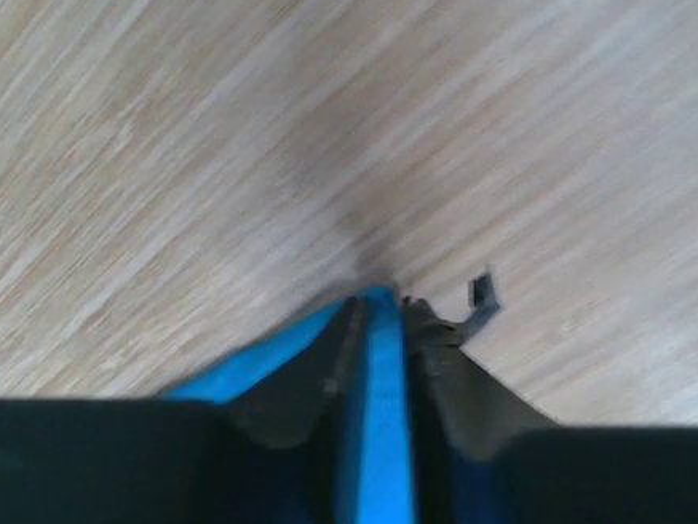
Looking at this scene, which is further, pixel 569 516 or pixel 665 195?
pixel 665 195

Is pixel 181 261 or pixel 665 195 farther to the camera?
pixel 181 261

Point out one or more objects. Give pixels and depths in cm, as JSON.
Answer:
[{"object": "teal cloth", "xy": [382, 396], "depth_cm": 17.0}]

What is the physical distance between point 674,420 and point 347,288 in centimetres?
9.9

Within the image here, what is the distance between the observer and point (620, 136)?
5.07 inches

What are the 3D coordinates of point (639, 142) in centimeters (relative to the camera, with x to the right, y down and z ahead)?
(6.2, -2.6, 12.9)

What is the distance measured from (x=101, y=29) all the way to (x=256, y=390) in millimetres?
86

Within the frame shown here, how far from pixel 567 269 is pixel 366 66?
6.8cm

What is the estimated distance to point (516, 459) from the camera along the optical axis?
0.037 m

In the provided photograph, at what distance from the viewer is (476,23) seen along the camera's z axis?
120 millimetres

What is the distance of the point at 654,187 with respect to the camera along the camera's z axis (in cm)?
13.4

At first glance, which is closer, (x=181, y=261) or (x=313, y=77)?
(x=313, y=77)

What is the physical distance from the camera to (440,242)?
0.484 ft

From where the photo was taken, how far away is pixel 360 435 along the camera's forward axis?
11.9cm

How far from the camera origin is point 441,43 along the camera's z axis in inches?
4.85

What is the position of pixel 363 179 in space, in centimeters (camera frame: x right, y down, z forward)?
(0.3, -1.9, 14.1)

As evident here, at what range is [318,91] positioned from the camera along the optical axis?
13.2 cm

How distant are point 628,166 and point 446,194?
4.0 cm
